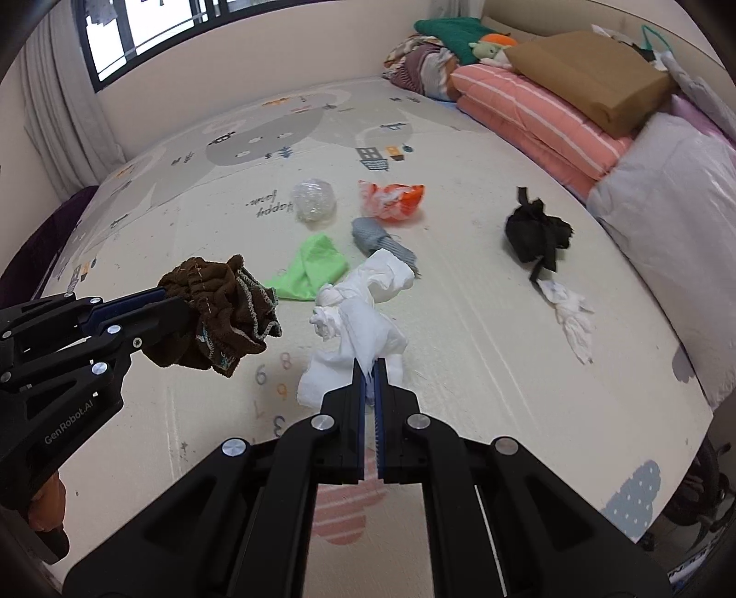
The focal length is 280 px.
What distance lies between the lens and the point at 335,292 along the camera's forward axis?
158mm

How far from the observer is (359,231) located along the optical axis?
0.388 meters

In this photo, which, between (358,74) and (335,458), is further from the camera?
(358,74)

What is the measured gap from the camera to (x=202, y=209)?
0.492 m

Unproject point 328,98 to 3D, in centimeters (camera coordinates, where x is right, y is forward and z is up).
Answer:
(-15.3, 90.2, 76.7)

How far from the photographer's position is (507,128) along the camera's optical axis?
599 mm

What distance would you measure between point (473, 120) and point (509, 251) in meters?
0.569

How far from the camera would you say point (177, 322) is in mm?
123

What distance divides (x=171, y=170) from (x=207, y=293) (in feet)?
2.825

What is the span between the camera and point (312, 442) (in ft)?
0.228

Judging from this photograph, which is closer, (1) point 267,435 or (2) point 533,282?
(1) point 267,435

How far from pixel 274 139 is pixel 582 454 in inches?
36.65

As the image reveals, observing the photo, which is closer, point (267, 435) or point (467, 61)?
point (267, 435)

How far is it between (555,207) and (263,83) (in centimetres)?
134.6

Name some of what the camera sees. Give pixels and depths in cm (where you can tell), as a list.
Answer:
- dark-framed window (152,27)
- white crumpled cloth (363,303): 14.0 cm
- curtain (60,106)

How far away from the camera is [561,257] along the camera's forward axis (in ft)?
1.240

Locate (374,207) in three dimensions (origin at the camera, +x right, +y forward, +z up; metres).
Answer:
(0.010, 0.408, 0.132)

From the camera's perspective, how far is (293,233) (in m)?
0.434
